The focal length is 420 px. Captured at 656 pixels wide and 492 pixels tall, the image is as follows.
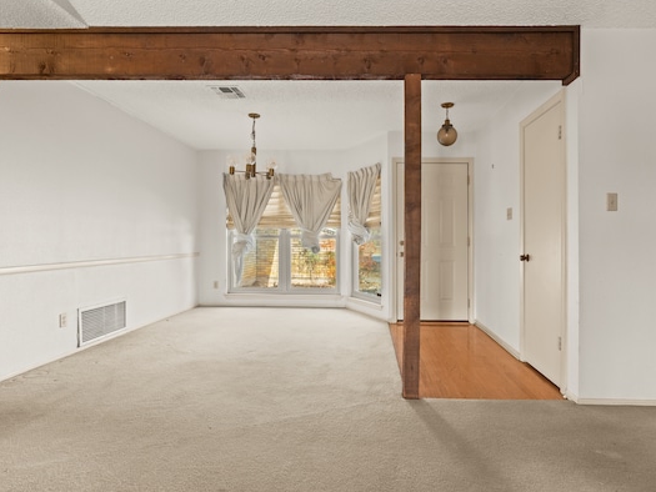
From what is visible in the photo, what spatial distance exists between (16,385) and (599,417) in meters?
3.91

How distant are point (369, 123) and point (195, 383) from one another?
3.34 metres

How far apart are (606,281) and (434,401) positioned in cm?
136

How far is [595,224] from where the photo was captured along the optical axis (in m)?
2.60

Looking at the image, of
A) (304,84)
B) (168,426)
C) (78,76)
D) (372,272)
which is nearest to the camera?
(168,426)

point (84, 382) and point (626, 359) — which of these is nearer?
point (626, 359)

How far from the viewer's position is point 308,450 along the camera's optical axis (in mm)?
2127

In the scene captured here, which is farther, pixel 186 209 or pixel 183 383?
pixel 186 209

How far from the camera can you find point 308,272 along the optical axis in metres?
6.44

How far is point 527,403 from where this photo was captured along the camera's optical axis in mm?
2638

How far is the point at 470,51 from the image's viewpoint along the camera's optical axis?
2771mm

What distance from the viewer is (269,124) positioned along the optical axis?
502 cm

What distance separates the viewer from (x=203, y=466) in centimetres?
201

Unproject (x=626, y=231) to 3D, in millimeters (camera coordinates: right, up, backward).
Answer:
(1917, 93, -2579)

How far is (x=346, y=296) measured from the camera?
6213 millimetres

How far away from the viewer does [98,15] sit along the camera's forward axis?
278 cm

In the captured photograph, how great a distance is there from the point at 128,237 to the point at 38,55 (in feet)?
7.20

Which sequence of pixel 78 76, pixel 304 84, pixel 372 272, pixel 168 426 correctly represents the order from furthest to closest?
1. pixel 372 272
2. pixel 304 84
3. pixel 78 76
4. pixel 168 426

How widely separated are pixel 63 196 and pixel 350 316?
3428mm

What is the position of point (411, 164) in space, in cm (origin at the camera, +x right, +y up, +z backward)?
(57, 55, -280)

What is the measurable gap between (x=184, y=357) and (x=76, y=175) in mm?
1961

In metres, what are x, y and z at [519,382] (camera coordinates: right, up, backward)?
(1.43, -1.02, -3.04)

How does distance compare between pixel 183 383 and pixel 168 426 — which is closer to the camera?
pixel 168 426
